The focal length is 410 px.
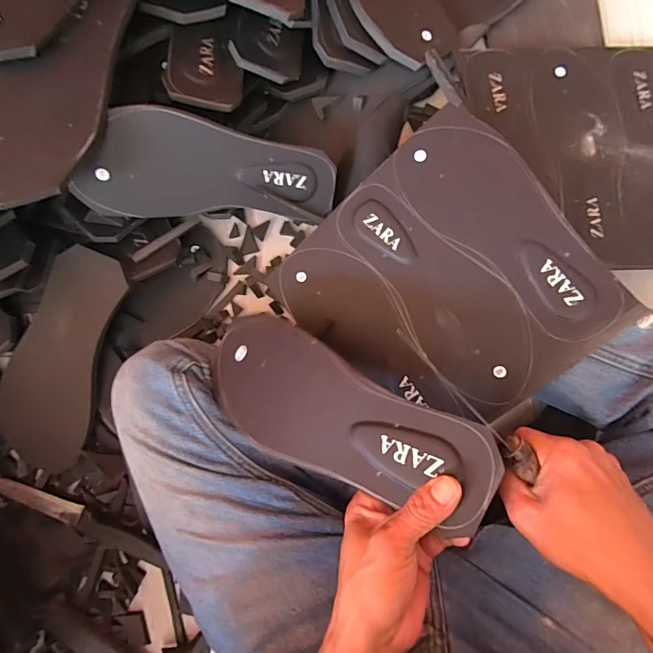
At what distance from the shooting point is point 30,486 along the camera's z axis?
1.565 ft

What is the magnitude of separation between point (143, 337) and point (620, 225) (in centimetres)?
55.7

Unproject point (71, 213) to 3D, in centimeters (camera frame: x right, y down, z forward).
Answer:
(-26.8, -11.9, 43.0)

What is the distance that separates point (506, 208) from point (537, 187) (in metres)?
0.031

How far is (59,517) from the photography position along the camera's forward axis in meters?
0.462

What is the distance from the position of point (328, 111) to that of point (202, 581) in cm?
50.0

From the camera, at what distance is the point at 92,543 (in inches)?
18.57

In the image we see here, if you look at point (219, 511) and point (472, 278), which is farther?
point (472, 278)

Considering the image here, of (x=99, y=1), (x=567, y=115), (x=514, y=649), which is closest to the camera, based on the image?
(x=514, y=649)

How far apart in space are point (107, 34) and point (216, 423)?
14.39 inches

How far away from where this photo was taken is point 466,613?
13.31 inches

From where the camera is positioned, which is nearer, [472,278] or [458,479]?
[458,479]

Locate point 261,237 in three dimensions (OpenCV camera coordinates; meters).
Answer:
(-0.080, -0.108, 0.498)

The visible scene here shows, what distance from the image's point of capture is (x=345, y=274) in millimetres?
434

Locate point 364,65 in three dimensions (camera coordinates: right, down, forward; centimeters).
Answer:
(4.2, -29.4, 46.2)

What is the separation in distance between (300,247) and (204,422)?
20.7cm

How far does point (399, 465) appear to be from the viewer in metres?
0.287

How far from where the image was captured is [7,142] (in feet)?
1.111

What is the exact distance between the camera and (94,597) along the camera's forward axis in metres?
0.473

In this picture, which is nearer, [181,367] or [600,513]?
[600,513]

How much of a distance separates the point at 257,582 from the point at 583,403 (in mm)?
329

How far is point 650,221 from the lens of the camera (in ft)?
1.466

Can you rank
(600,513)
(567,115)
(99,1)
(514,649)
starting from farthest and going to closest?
1. (567,115)
2. (99,1)
3. (514,649)
4. (600,513)
